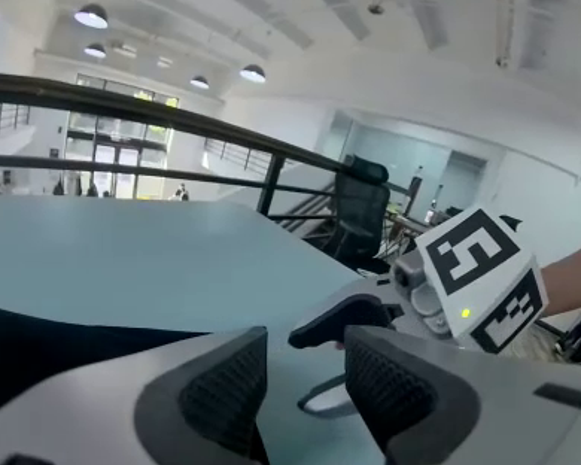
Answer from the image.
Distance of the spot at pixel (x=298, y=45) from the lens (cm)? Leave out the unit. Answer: 429.0
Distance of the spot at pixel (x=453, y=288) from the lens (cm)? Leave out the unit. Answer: 12.4
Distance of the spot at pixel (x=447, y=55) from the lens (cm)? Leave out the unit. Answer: 271.7
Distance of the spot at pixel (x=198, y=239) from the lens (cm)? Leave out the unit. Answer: 49.7
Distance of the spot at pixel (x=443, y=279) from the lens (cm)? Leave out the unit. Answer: 13.5
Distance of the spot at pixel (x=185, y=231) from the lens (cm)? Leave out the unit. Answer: 50.8
